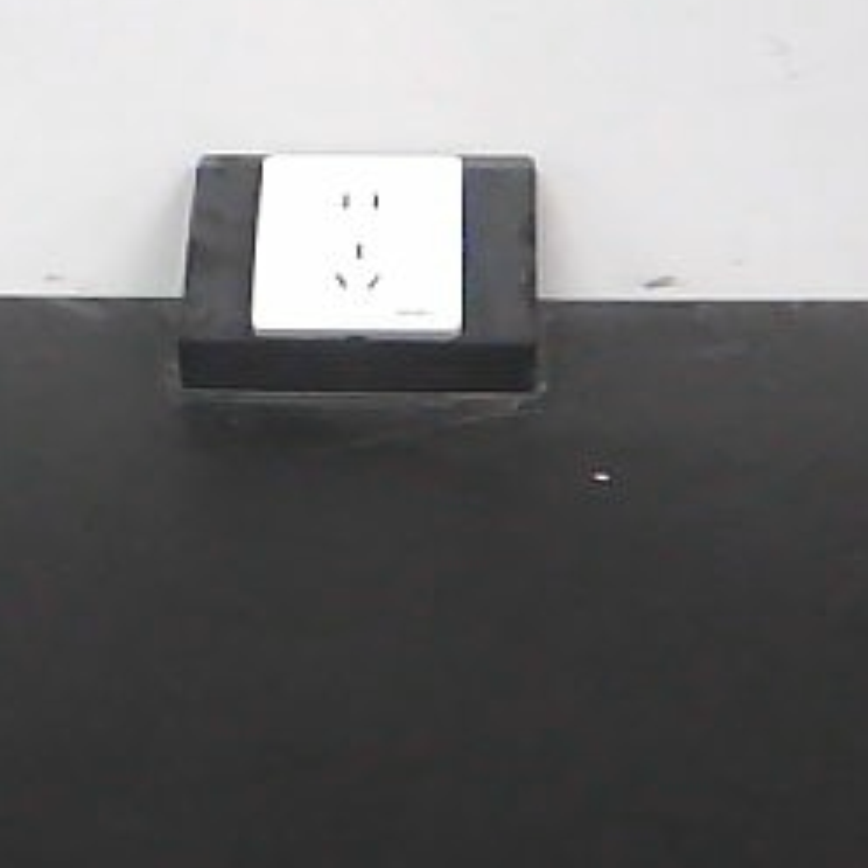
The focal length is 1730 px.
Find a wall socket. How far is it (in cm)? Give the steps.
Position in the image: (358, 232)
Edge pixels: (257, 246), (463, 246)
Apparent size = 463 - 257 = 206 px
Actual size ≈ 8.6 cm
Distance from the camera = focal length * actual size / apparent size = 1730 * 8.6 / 206 = 72.2 cm
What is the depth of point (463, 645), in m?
0.577
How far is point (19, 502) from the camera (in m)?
0.655
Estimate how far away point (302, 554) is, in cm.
62.2
